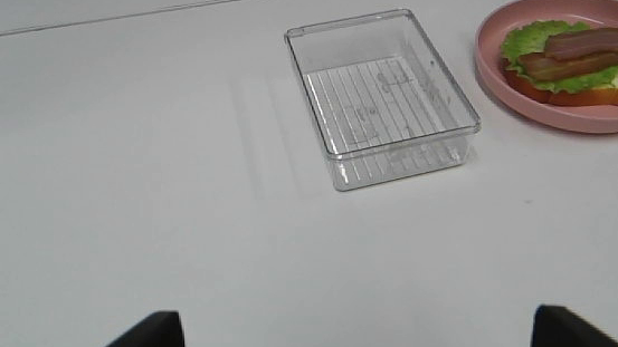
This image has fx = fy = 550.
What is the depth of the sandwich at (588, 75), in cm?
56.4
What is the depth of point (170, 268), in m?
0.425
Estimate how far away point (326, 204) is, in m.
0.464
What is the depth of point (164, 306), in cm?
40.4
